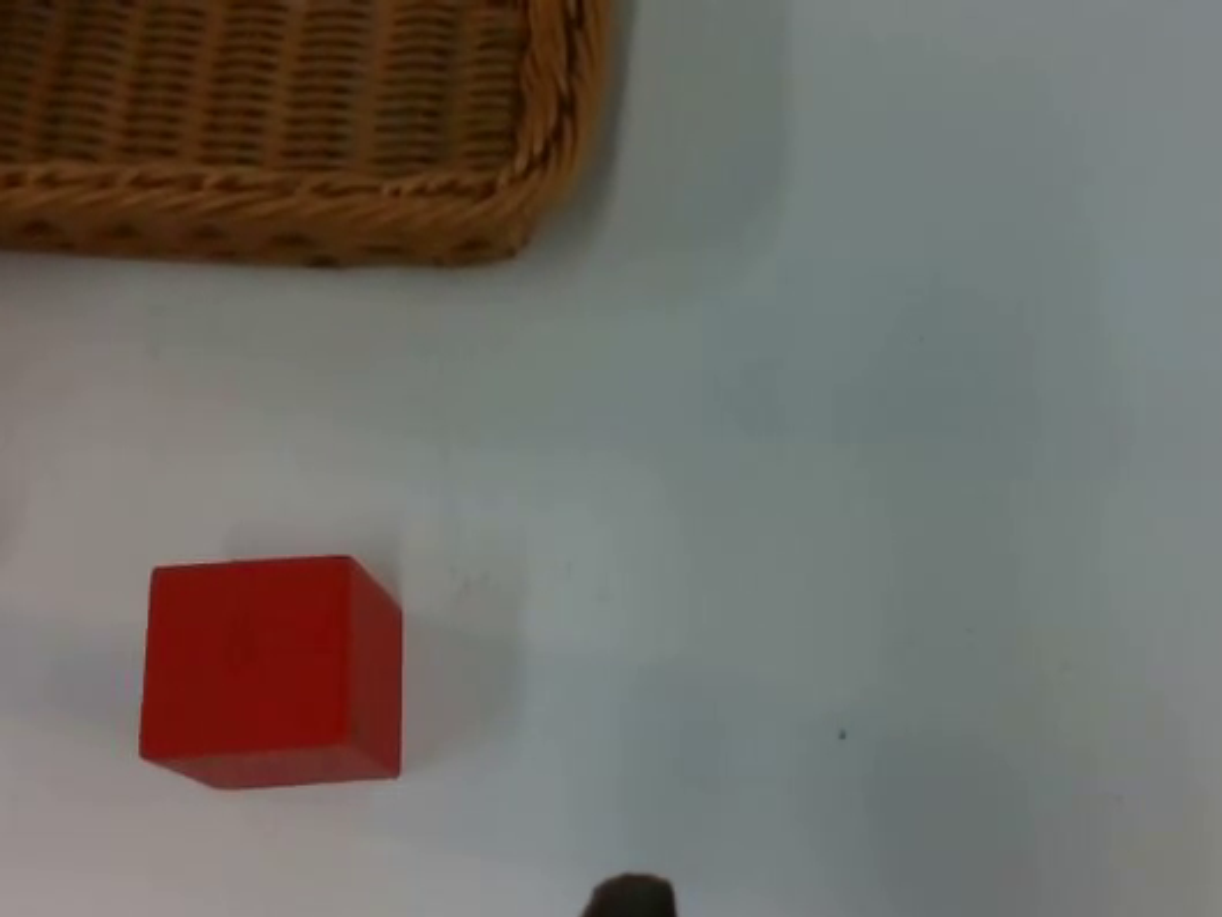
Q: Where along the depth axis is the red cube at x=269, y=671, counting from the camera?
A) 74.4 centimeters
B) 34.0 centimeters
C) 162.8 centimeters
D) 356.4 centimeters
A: B) 34.0 centimeters
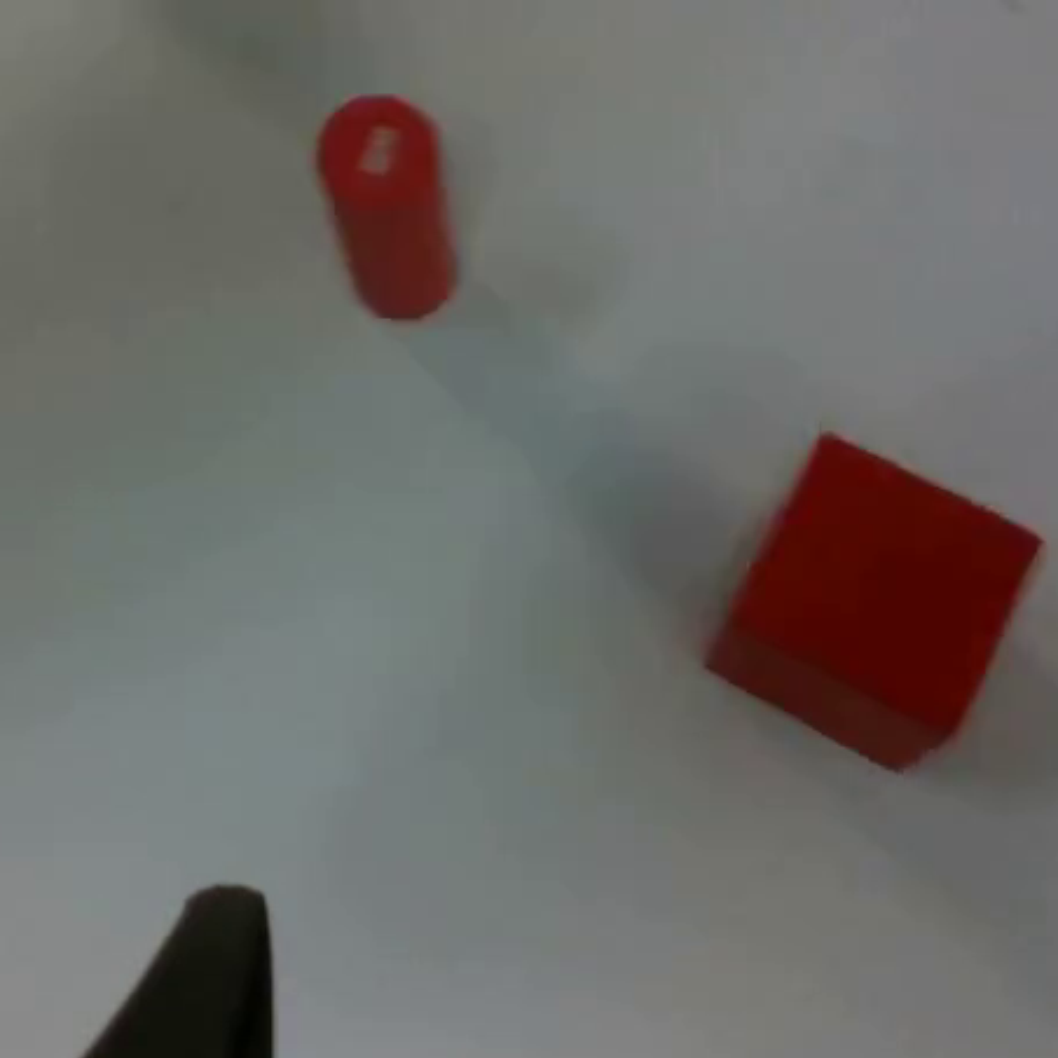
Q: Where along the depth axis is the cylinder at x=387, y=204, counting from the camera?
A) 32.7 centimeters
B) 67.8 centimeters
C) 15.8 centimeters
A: A) 32.7 centimeters
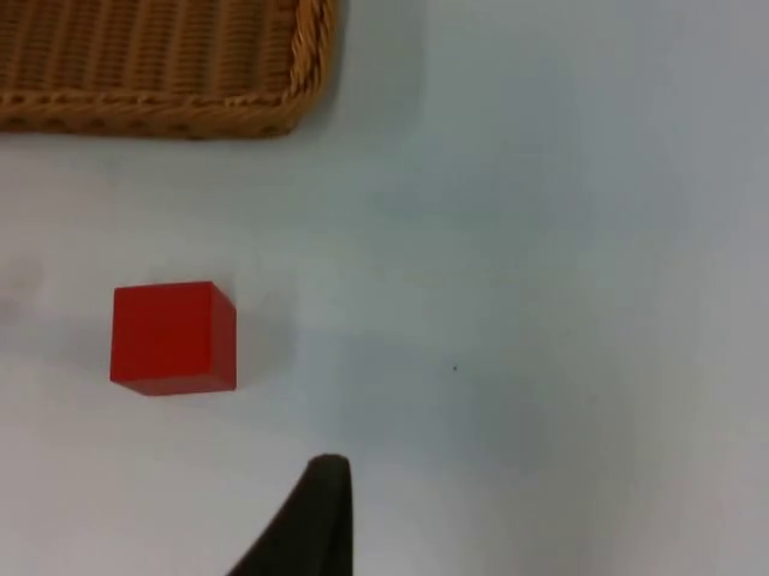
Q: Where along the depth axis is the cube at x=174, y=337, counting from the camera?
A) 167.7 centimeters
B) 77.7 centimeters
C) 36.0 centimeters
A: C) 36.0 centimeters
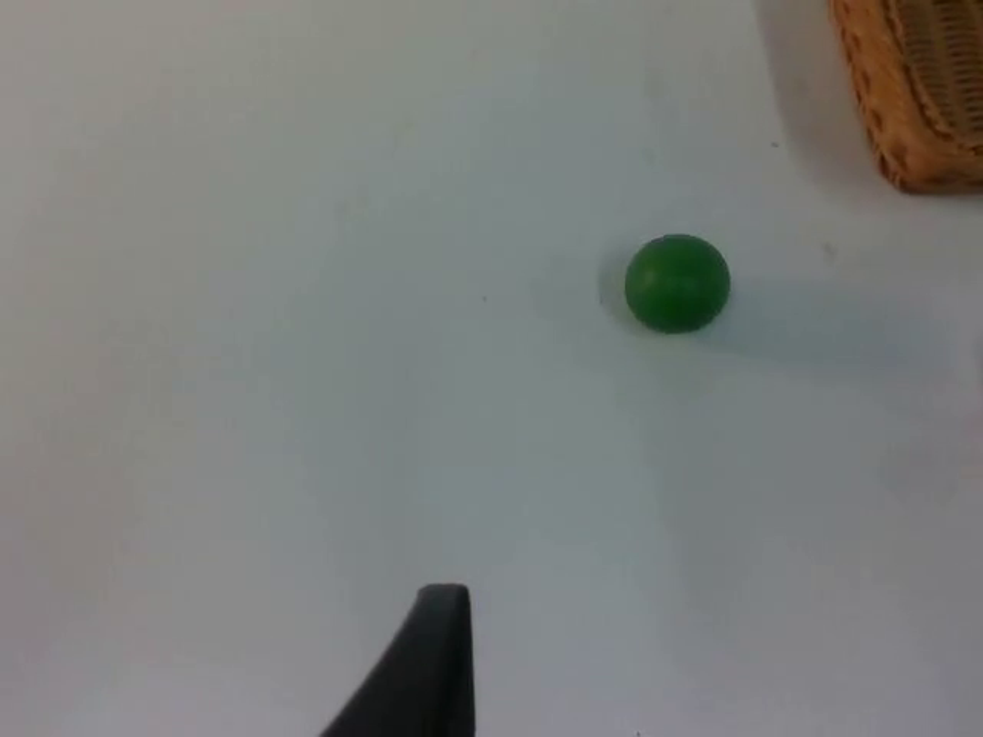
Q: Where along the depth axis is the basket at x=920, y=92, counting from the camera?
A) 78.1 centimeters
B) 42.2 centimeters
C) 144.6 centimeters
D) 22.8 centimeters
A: B) 42.2 centimeters
